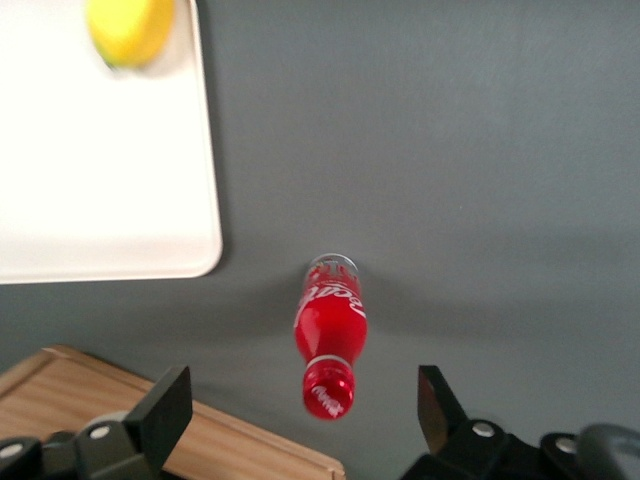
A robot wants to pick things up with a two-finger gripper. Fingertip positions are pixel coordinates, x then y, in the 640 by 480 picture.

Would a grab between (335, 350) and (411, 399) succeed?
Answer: No

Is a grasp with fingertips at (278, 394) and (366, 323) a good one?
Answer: Yes

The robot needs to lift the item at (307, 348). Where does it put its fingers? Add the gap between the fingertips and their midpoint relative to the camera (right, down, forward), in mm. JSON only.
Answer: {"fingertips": [[285, 351], [370, 350]], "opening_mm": 50, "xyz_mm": [2, 65, 227]}

